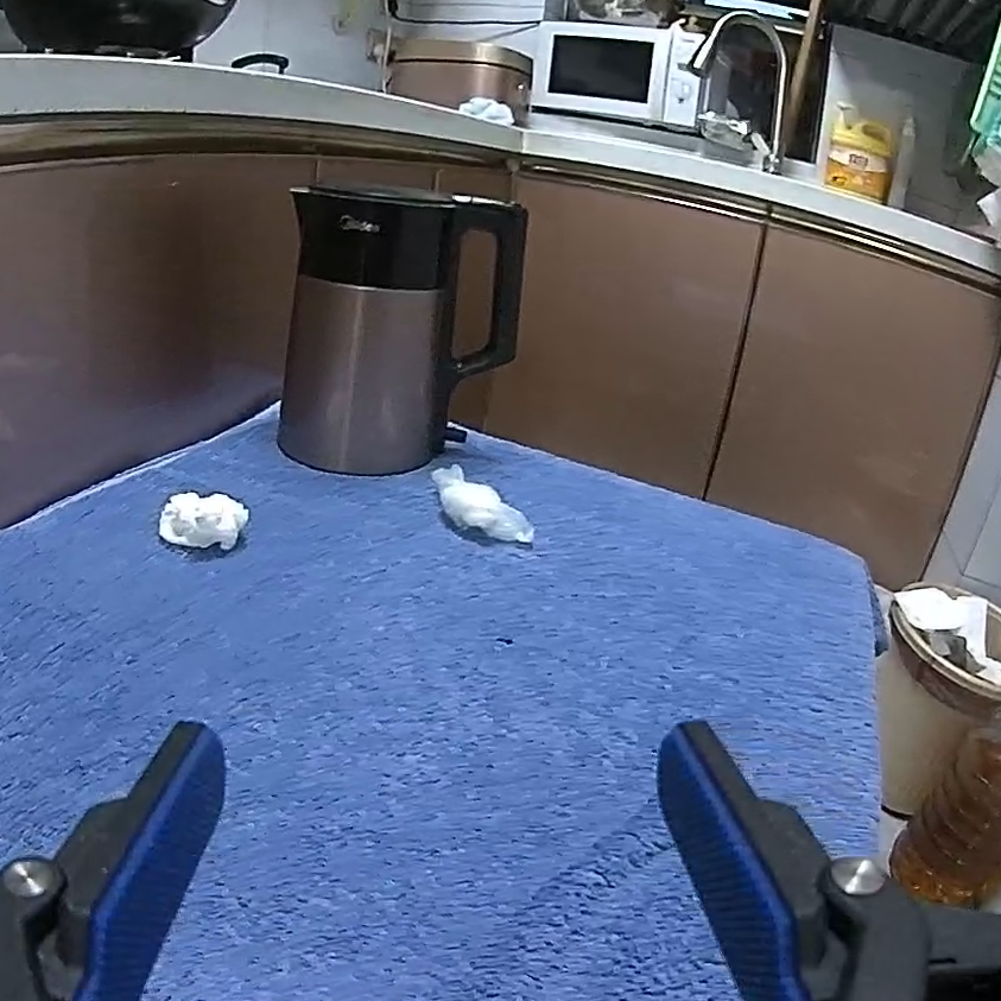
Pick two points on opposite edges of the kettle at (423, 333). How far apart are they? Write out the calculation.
Physical size ≈ 19.5 cm
Edge pixels: (291, 325), (516, 340)
Size in the image = sqrt((516 - 291)^2 + (340 - 325)^2) = 225 px
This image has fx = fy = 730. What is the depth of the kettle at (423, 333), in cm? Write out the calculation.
Distance = focal length * physical size / size in the image = 730 * 19.5 / 225 = 63.3 cm
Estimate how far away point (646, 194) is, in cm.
110.1
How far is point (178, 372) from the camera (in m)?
0.622
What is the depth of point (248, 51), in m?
1.199
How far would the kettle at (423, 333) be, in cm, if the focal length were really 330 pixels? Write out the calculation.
Distance = focal length * physical size / size in the image = 330 * 19.5 / 225 = 28.6 cm
